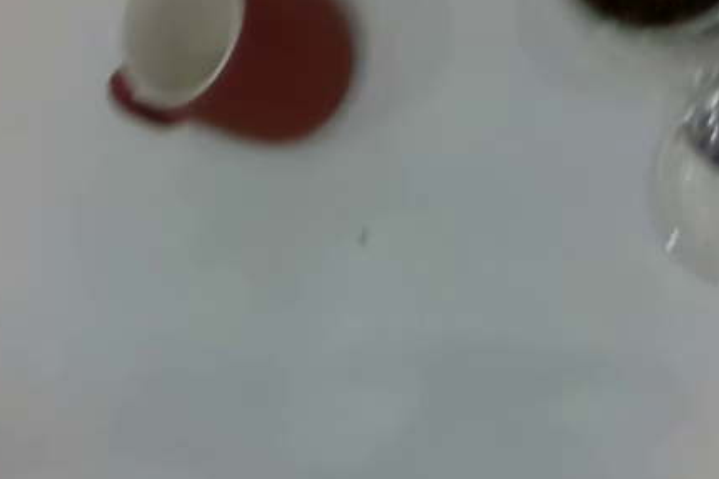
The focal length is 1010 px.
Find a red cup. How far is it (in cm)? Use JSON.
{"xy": [236, 37], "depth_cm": 44.4}
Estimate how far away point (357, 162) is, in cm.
51.4
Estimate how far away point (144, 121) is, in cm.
55.4
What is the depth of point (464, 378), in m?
0.47
